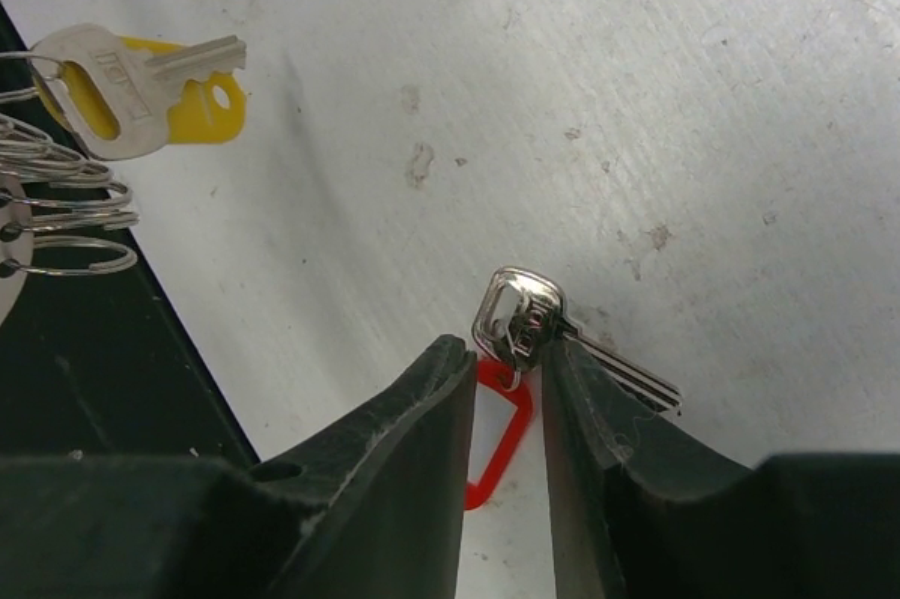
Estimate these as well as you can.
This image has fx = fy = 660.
Q1. Which is at a greater distance from the camera, the yellow-tagged key or the red tag seen at (494, 375)?
A1. The red tag.

Q2. How far off is the red tag seen at (494, 375) from the yellow-tagged key seen at (140, 95), in mm?
A2. 103 millimeters.

Q3. Ignore everything else; how wide is the yellow-tagged key, in mm?
A3. 25 millimeters.

Q4. Longest visible extent of the yellow-tagged key, in mm?
A4. 49 millimeters.

Q5. I'd like the distance from the camera to the yellow tag seen at (206, 122). (Unit: mm)
A5. 159 millimeters.

